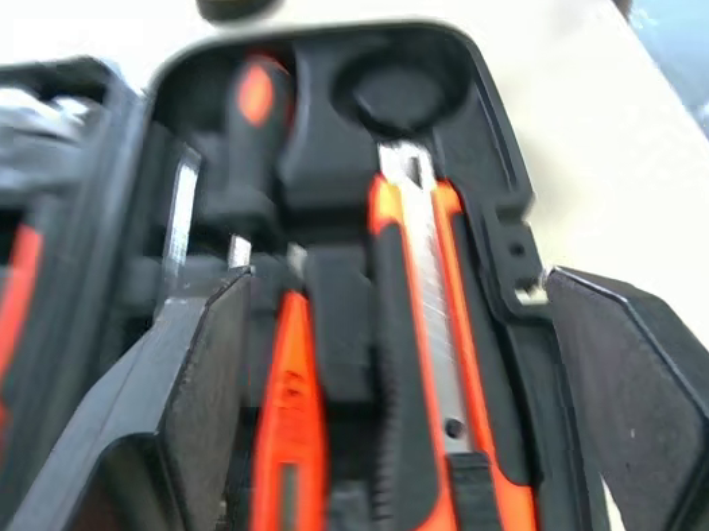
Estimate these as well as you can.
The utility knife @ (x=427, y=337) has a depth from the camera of 14.9 cm.
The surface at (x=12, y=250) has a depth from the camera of 19.8 cm.
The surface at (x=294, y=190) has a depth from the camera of 18.9 cm.
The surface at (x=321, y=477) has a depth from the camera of 14.1 cm.
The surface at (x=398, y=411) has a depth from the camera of 13.7 cm.
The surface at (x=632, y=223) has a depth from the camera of 17.8 cm.
